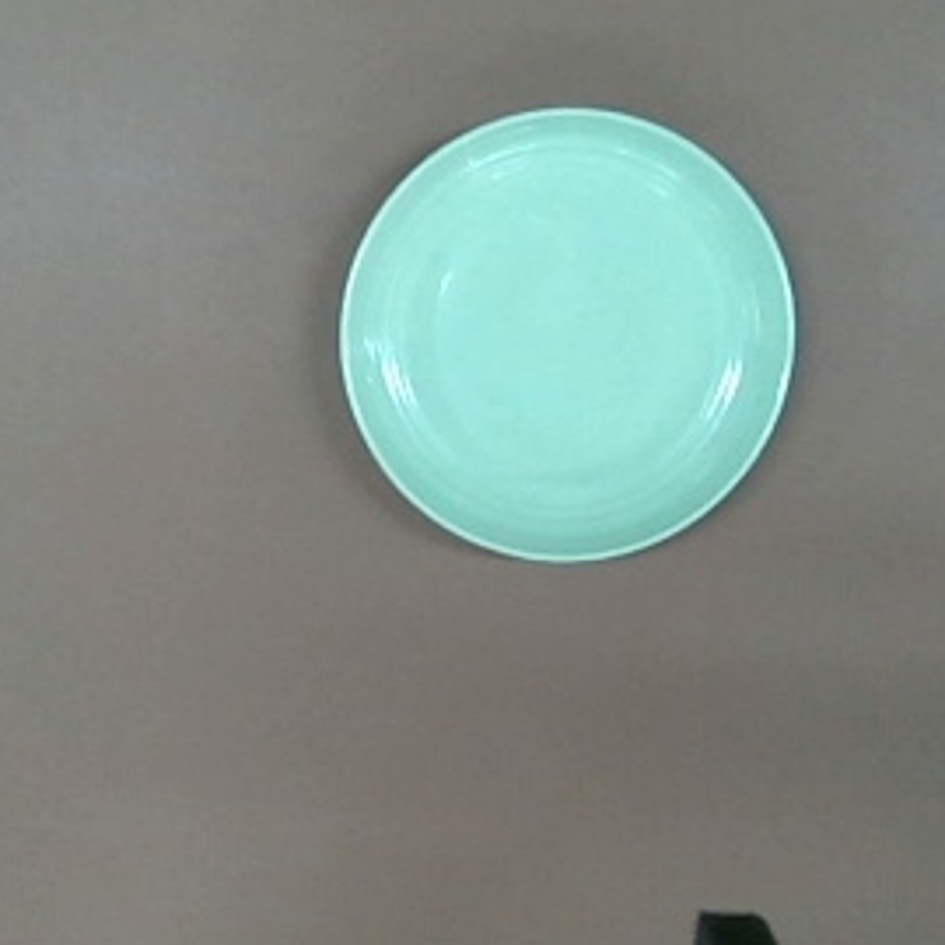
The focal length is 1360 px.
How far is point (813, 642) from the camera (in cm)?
63.7
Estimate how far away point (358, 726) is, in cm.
65.3
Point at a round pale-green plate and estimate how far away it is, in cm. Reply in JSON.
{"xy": [572, 330], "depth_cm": 61.9}
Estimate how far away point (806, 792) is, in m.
0.647
